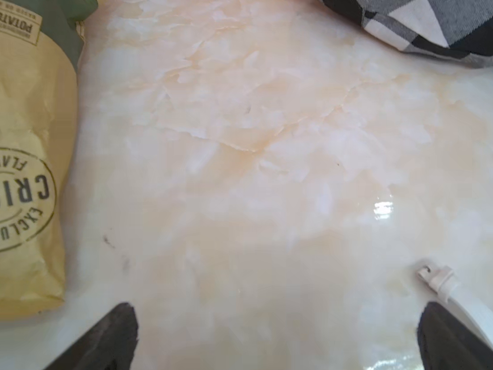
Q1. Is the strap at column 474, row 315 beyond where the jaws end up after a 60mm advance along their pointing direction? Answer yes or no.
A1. no

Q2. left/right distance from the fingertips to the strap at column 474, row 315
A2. right by 91mm

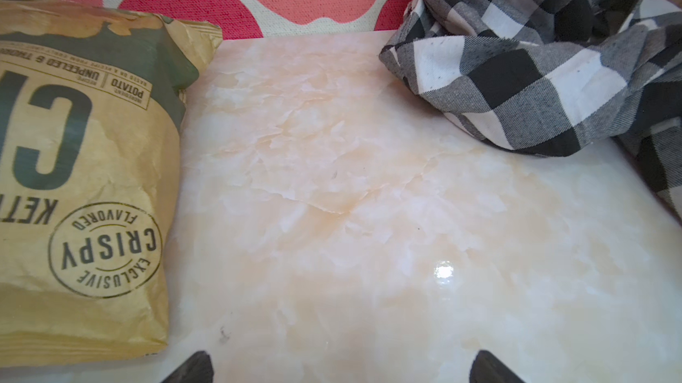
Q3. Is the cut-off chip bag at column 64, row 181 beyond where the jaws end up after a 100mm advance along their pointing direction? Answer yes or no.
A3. no

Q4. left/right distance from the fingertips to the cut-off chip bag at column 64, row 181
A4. left by 132mm

